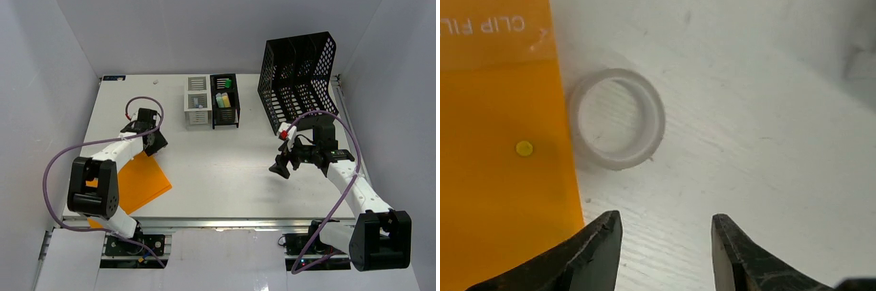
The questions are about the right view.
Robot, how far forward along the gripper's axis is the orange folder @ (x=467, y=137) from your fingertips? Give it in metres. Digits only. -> 0.040
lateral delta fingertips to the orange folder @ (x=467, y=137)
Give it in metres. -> 0.092 to the left
